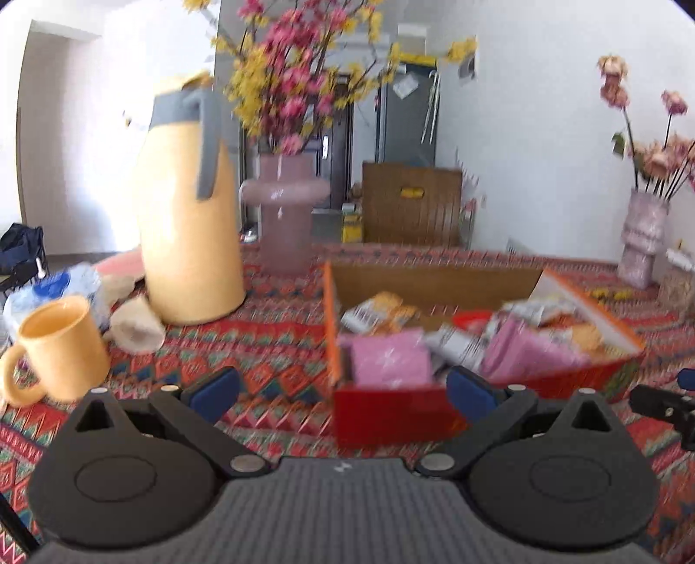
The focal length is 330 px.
Input: From the camera, how far is the spot at (385, 21)? A rough figure will do.
Output: The spot at (385, 21) sits about 2794 millimetres away.
Input: Assess if the spot at (243, 363) is at a larger distance from the camera than the spot at (66, 243). Yes or no?
Output: No.
Input: How far does the spot at (66, 243) sit from the spot at (444, 345)? A rough figure will do.
Output: About 4039 millimetres apart.
